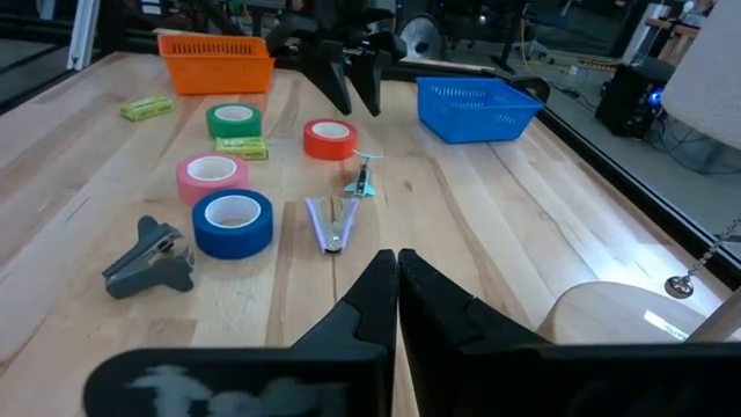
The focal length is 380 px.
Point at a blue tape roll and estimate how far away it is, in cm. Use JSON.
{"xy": [233, 213], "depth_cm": 30.0}
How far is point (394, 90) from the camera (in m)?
0.657
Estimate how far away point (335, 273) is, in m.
0.288
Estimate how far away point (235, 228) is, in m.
0.276
